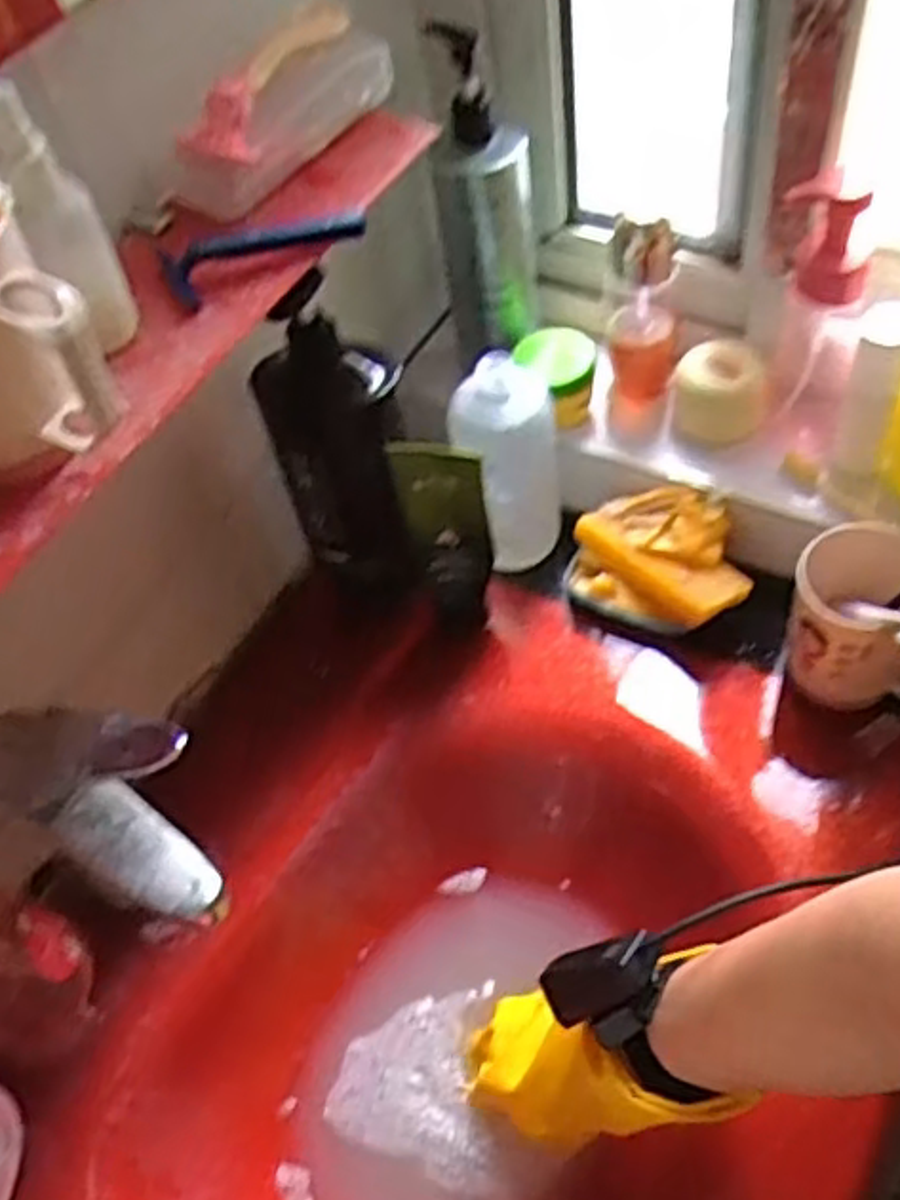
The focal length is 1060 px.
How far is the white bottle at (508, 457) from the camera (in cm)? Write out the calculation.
Opposite edges: (489, 352), (524, 572)
Actual span ≈ 15.4 cm
Span in pixels = √((524 − 489)² + (572 − 352)²) = 223 px
Depth = focal length × actual span / span in pixels = 1060 × 15.4 / 223 = 73.2 cm
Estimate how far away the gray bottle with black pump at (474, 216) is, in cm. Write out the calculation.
Opposite edges: (440, 19), (466, 372)
Actual span ≈ 24.1 cm
Span in pixels = √((466 − 440)² + (372 − 19)²) = 354 px
Depth = focal length × actual span / span in pixels = 1060 × 24.1 / 354 = 72.2 cm
